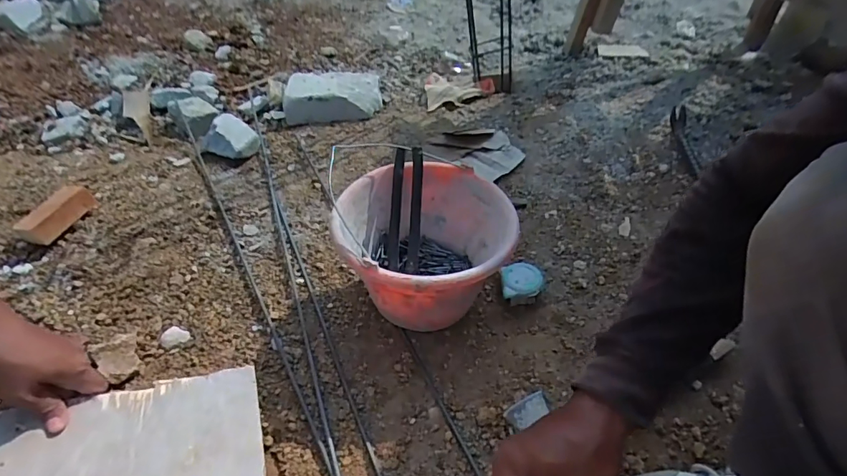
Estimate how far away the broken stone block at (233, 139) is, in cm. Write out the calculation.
Opposite edges: (199, 141), (260, 141)
True size ≈ 13.2 cm
Apparent size = 260 - 199 = 61 px
Focal length ≈ 460 px
Depth = focal length · true size / apparent size = 460 · 13.2 / 61 = 99.5 cm
